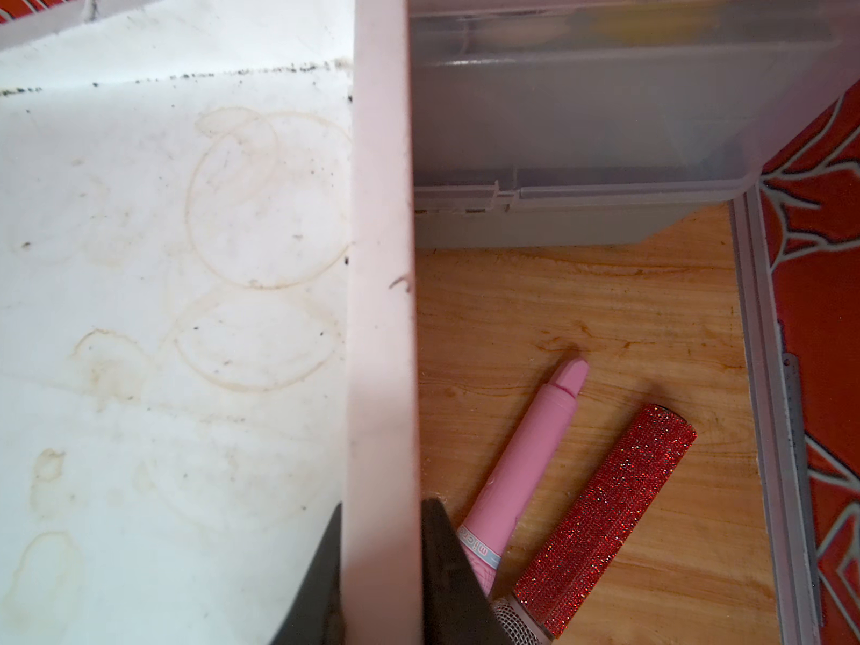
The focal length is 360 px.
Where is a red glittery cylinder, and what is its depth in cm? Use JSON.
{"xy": [565, 570], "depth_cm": 26.9}
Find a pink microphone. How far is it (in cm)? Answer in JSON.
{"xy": [501, 502], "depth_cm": 28.7}
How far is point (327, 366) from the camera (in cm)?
10.7
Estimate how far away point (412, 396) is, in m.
0.069
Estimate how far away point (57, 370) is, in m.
0.115
